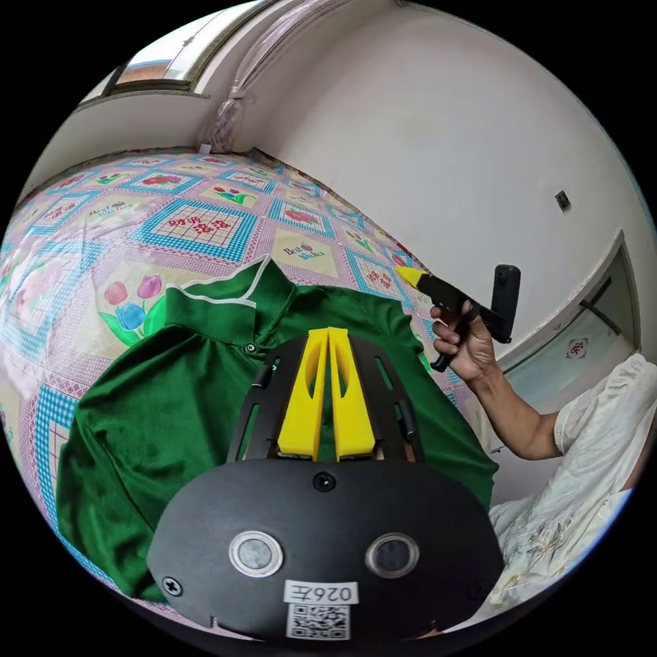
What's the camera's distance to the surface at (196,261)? around 31.8 centimeters
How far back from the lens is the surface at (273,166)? around 116.9 centimeters
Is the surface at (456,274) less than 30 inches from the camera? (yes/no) no
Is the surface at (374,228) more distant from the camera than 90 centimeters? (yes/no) yes
